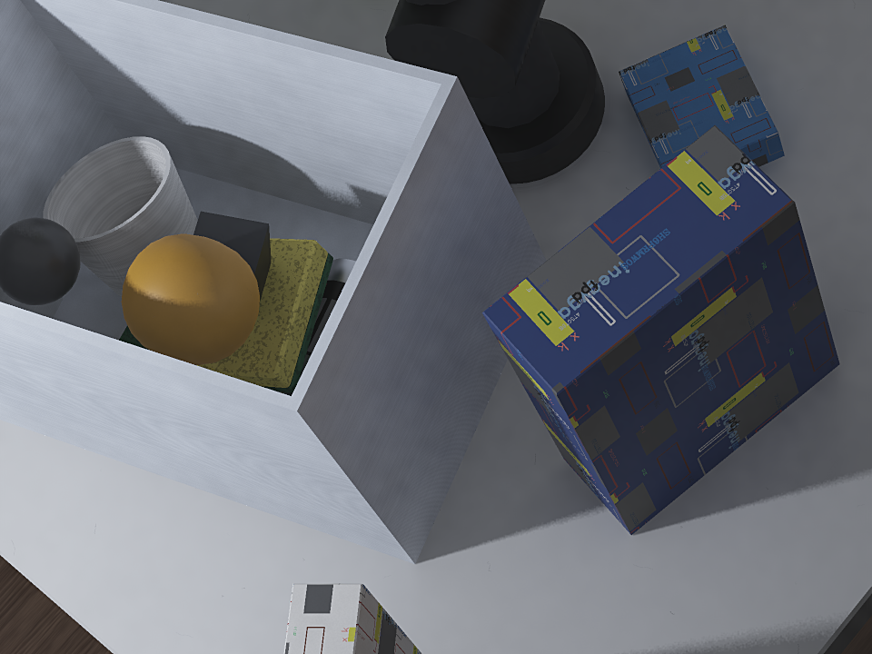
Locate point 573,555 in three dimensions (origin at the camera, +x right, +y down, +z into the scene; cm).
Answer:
(7.8, 12.9, 137.3)

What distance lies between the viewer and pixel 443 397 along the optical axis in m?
1.367

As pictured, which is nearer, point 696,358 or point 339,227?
point 696,358

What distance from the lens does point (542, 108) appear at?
146.1cm

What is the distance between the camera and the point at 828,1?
1.487 metres

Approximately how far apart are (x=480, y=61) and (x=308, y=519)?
282mm

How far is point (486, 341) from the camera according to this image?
1401mm

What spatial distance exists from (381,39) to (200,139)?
148mm

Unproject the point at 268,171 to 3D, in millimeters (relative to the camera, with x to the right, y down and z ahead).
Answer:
(-103, -96, 1492)

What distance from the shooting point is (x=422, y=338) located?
4.327 ft

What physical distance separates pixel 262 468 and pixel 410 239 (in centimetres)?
16.5

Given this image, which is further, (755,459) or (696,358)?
(755,459)

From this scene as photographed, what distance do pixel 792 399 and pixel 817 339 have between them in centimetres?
4.9

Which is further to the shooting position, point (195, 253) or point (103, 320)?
point (103, 320)

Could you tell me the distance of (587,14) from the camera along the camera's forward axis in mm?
1529

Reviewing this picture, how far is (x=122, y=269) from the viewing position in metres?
1.426

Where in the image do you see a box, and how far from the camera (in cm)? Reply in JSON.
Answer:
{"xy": [700, 99], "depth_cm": 144.7}

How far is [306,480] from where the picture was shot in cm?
132.6
